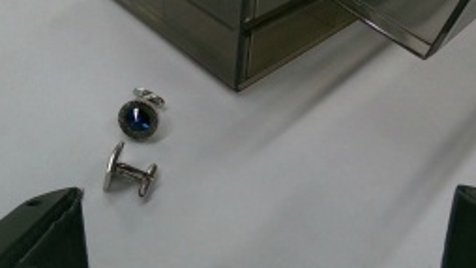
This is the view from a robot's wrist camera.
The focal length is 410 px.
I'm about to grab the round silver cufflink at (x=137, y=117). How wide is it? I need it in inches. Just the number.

0.7

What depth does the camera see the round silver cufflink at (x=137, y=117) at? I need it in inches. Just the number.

7.1

